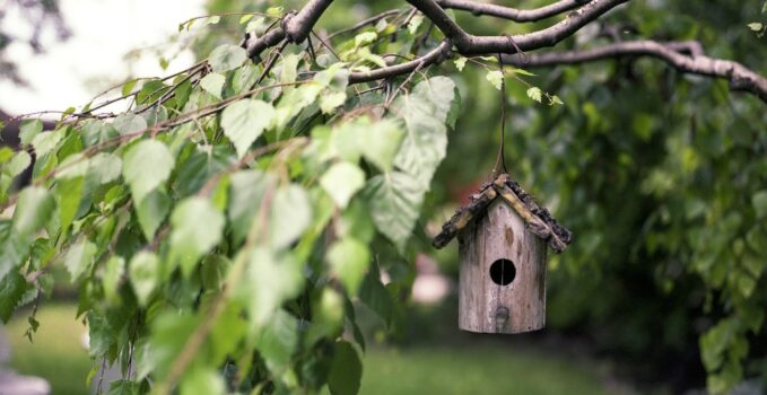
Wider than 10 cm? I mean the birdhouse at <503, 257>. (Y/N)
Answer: Y
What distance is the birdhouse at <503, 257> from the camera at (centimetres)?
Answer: 143.1
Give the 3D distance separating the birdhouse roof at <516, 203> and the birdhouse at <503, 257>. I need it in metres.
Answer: 0.071
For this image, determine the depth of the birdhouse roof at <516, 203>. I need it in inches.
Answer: 55.4
